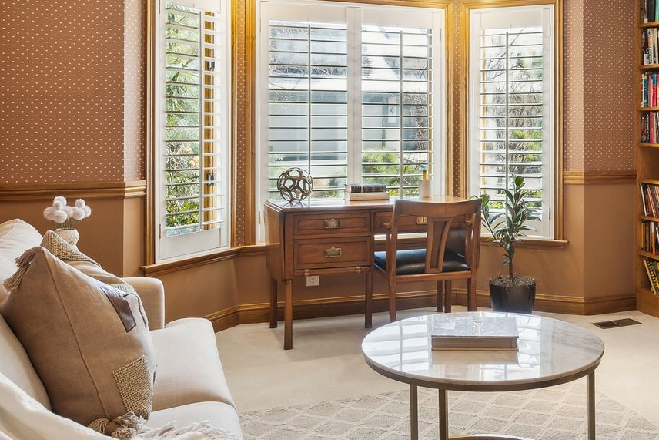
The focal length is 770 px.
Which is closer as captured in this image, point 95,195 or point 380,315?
point 95,195

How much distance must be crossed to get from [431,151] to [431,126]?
17 cm

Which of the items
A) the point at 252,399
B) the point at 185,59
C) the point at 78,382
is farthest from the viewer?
the point at 185,59

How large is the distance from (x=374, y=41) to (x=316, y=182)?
102 centimetres

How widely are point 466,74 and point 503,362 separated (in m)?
3.13

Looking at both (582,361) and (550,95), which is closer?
(582,361)

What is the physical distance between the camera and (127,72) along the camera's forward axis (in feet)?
13.7

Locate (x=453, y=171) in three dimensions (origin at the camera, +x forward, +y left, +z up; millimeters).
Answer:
(5260, -867, 341)

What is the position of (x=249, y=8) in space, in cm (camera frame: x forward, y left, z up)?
(495, 49, 135)

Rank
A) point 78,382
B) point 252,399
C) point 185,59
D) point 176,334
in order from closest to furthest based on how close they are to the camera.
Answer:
point 78,382
point 176,334
point 252,399
point 185,59

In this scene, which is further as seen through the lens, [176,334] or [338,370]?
[338,370]

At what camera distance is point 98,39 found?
162 inches

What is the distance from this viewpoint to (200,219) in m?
4.76

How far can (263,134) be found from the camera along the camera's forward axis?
502cm

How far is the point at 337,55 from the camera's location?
5053mm

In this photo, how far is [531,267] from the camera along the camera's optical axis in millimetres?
5093

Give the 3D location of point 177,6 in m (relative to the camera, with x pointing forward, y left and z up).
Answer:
(4.49, 0.84, 1.22)

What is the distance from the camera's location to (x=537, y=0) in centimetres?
491

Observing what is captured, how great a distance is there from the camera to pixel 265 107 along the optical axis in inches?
197

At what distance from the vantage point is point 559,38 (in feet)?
15.9

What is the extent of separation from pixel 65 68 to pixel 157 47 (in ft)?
1.68

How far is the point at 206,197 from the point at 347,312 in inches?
48.4

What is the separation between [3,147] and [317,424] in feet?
6.72
